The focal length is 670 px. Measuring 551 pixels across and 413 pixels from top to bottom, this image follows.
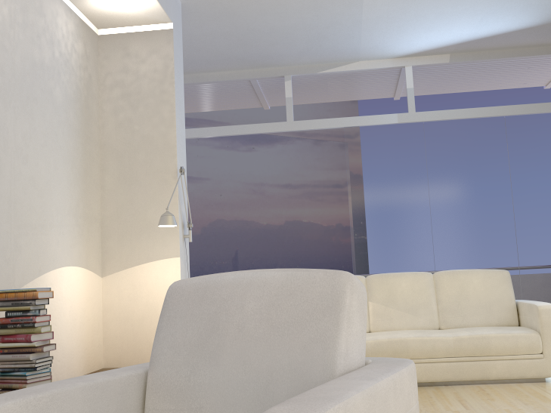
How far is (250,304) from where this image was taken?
1.95m

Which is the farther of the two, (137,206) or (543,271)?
(543,271)

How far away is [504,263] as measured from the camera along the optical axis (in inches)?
319

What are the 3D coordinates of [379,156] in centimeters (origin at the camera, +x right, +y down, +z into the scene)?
(130, -63, 840)

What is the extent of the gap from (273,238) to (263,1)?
8.02 m

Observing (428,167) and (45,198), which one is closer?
(45,198)

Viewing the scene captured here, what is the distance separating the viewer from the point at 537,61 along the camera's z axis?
28.3 feet

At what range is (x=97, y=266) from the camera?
5858 millimetres

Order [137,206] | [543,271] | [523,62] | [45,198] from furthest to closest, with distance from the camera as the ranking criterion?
[523,62]
[543,271]
[137,206]
[45,198]

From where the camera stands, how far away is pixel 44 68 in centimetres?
501

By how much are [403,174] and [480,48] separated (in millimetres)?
1829

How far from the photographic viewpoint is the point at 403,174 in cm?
835

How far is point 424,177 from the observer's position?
27.3ft

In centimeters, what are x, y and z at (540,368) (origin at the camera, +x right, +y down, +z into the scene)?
(194, 119, 493)

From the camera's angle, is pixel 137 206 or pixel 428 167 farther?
pixel 428 167

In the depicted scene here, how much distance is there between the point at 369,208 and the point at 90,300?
3.92 metres

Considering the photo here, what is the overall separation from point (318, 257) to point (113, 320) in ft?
30.1

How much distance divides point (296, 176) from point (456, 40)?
7.07 m

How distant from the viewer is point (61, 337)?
505 cm

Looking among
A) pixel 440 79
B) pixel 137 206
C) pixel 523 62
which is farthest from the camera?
pixel 440 79

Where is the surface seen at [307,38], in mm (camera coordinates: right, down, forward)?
(364, -1924, 7651)

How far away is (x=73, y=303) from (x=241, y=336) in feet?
12.2

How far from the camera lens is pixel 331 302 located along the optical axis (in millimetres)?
1852
